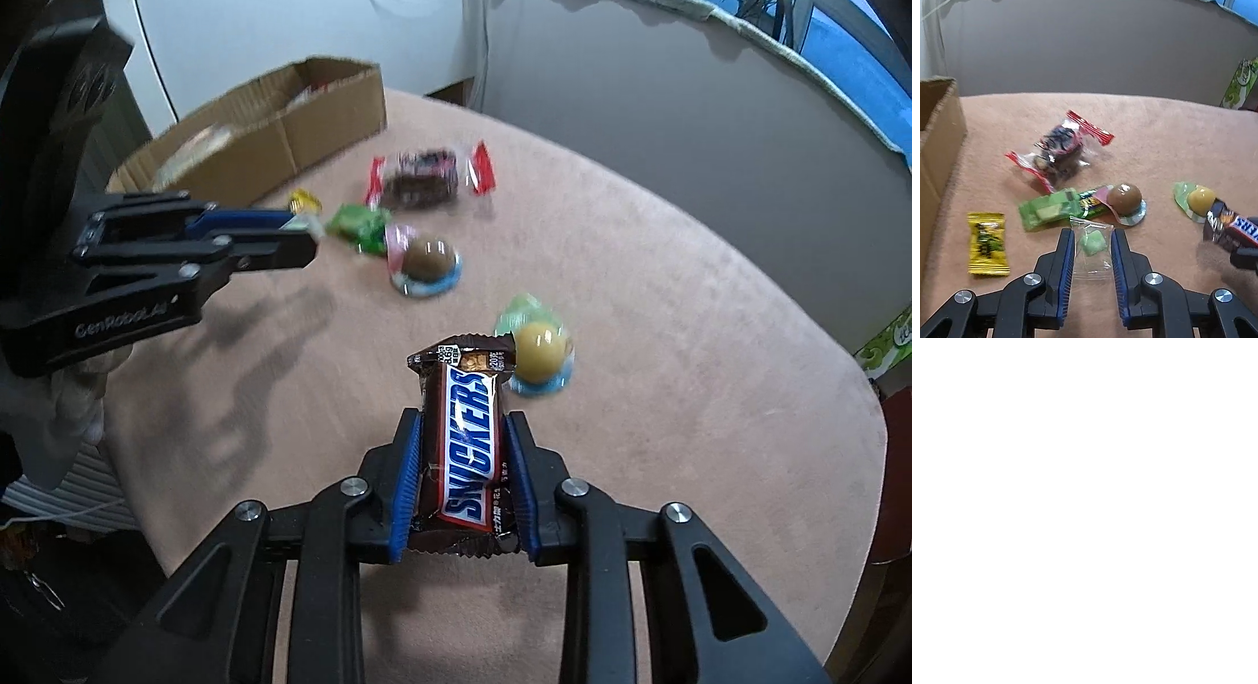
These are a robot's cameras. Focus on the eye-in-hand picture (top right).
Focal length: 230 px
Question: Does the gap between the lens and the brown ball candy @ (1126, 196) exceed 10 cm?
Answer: Yes

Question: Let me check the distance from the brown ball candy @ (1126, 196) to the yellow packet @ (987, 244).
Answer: 11.1 cm

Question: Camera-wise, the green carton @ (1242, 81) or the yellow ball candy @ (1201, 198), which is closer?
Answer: The yellow ball candy

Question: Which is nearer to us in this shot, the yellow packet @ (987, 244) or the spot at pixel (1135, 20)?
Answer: The yellow packet @ (987, 244)

